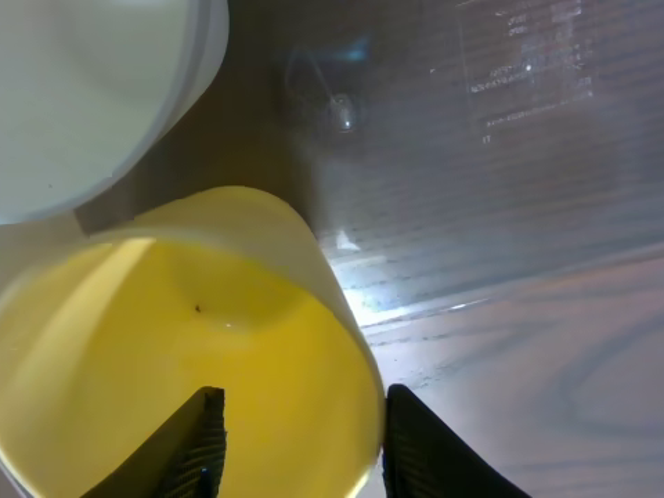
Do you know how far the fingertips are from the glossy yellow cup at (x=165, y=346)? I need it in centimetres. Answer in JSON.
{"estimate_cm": 6.4}

